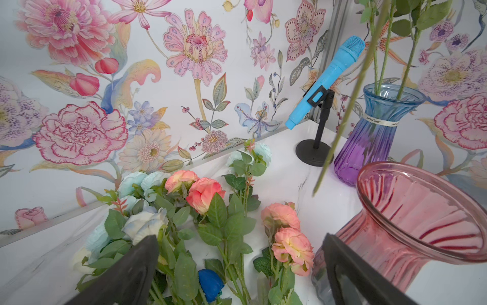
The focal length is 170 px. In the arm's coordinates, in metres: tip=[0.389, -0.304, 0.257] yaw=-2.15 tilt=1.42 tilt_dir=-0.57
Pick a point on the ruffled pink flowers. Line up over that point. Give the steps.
Ruffled pink flowers: pixel (204, 194)
Going straight down, the gripper lands: below the picture
Gap right in the picture ≈ -0.071 m
Gap up in the picture ≈ 0.170 m
Picture right, in the arm's axes = (cos(yaw), sin(yaw)) = (cos(-2.15), sin(-2.15)) = (-0.547, -0.837)
Picture up, in the arm's axes = (-sin(yaw), cos(yaw)) = (0.837, -0.547)
Move = gap right * picture right + gap up * picture up = -0.071 * (-0.547, -0.837) + 0.170 * (0.837, -0.547) = (0.181, -0.034) m
New position = tip + move = (0.389, -0.304) + (0.181, -0.034) = (0.570, -0.338) m
Length of the move = sqrt(0.181^2 + (-0.034)^2) = 0.184 m
Lined up before moving (within 0.02 m)? 0.184 >= 0.02, so no
